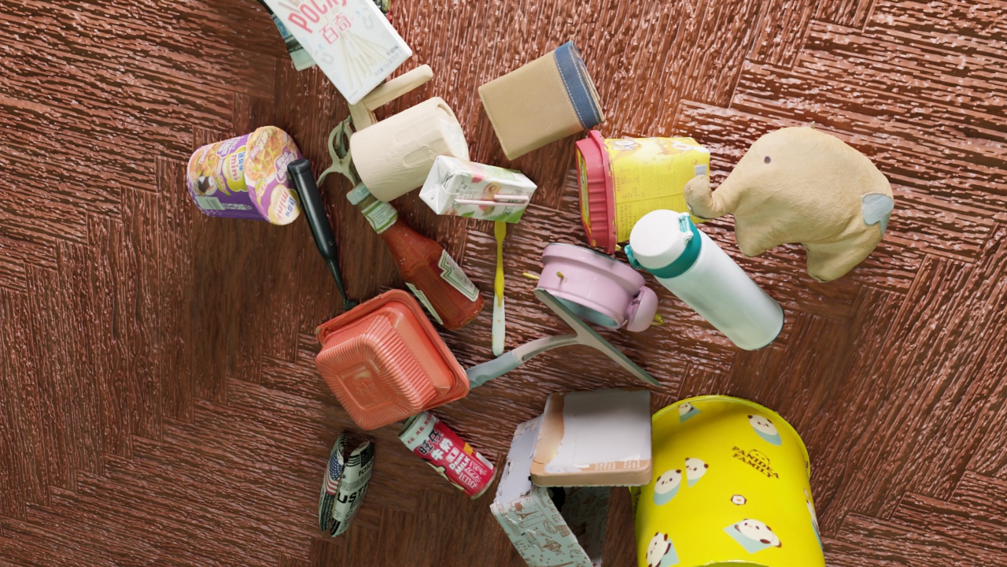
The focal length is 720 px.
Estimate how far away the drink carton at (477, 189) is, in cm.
77.8
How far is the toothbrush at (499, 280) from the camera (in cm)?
87.7
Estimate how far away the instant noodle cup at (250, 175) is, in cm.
83.4
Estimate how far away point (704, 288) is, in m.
0.708
